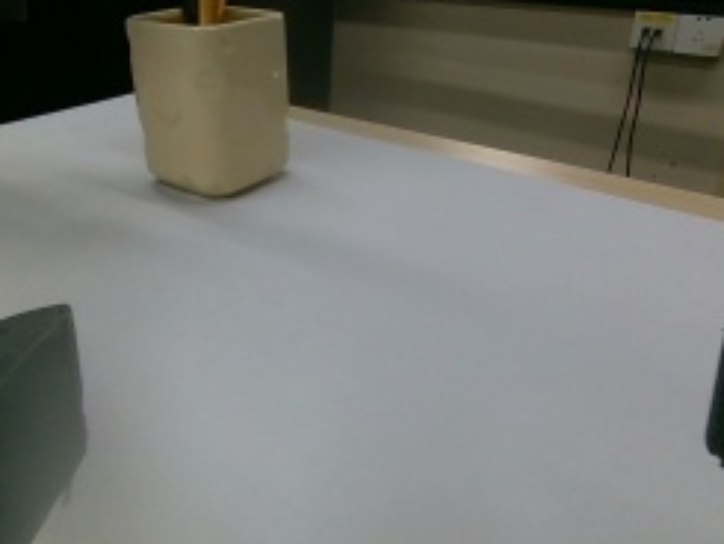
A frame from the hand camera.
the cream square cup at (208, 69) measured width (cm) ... 9.6
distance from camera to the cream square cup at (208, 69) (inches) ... 14.9
